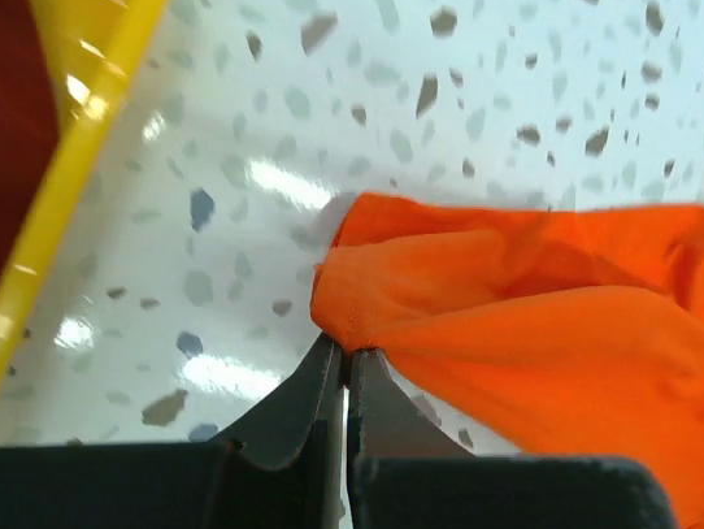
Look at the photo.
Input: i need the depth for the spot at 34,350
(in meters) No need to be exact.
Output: The depth is 0.25 meters.
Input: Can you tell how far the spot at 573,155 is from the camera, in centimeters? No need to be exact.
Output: That's 34 centimeters.
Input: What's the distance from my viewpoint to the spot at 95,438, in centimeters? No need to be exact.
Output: Roughly 27 centimeters from the viewpoint.
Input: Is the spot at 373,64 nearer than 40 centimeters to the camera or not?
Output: yep
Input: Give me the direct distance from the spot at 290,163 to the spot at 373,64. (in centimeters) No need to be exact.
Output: Close to 8 centimeters.
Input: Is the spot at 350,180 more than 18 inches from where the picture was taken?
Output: nope
